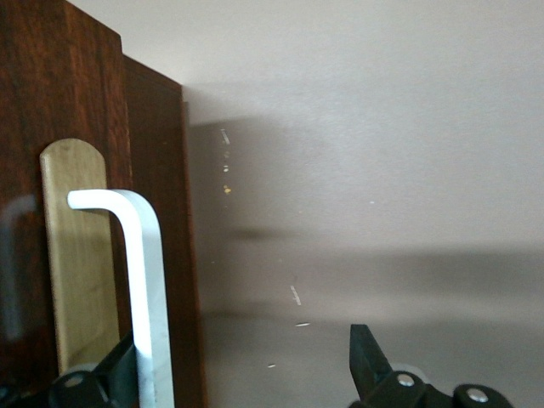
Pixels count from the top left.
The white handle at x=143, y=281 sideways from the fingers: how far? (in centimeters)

3.8 cm to the left

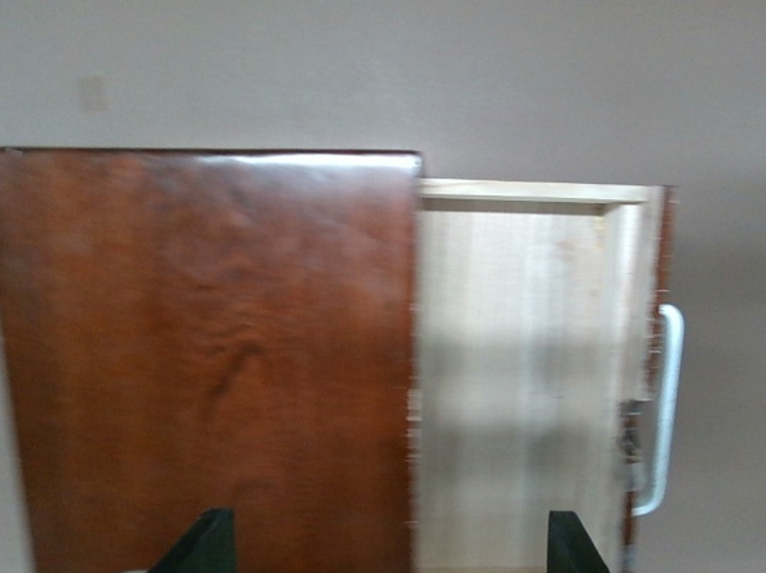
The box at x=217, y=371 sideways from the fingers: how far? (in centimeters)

11.8 cm to the left

